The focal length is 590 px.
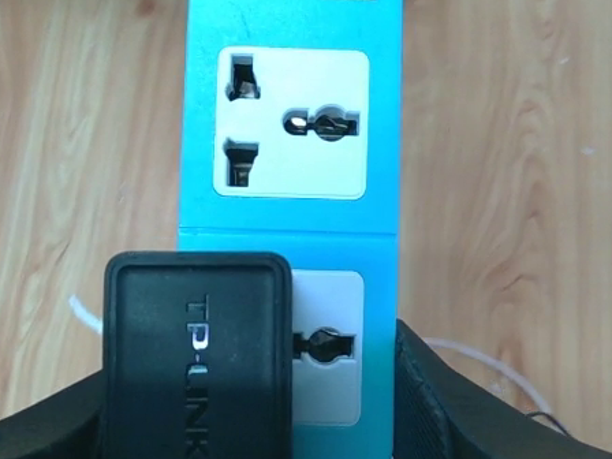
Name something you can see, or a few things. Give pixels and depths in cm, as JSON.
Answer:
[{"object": "strip", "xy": [290, 111], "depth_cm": 12.8}, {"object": "black TP-Link plug", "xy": [198, 377], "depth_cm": 8.8}]

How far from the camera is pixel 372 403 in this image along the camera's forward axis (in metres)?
0.121

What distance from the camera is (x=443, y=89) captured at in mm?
386

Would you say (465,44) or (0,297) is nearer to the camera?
(0,297)

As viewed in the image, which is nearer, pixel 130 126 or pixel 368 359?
pixel 368 359

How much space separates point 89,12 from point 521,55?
0.942 ft

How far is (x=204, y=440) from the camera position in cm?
8.6

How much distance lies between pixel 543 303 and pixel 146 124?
0.881ft

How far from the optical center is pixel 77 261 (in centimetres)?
35.1

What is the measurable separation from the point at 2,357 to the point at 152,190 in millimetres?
130

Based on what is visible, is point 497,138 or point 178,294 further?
point 497,138

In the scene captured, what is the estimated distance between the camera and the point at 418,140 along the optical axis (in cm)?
37.6

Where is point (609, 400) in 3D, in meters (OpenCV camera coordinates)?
(0.179, 0.101, 0.337)

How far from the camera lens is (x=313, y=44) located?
13.1 cm

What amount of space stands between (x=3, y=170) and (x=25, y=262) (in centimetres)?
6.2

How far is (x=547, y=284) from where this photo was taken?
1.162 ft

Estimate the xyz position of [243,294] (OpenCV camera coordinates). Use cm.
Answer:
(-1.0, 1.0, 9.3)

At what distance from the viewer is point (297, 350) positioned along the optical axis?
120 mm
